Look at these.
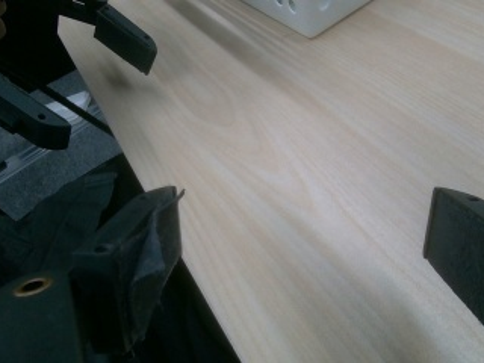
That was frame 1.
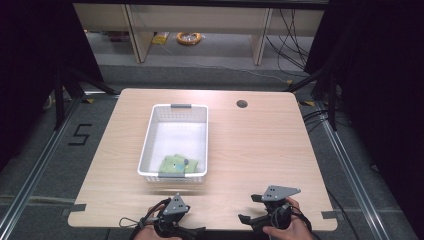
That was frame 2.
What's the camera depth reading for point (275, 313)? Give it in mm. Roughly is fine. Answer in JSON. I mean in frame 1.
{"value_mm": 132}

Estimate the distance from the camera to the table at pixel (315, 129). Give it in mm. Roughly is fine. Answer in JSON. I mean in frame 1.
{"value_mm": 177}

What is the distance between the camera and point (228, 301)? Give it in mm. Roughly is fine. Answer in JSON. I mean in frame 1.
{"value_mm": 140}

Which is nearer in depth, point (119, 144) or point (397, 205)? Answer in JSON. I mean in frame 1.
{"value": "point (397, 205)"}

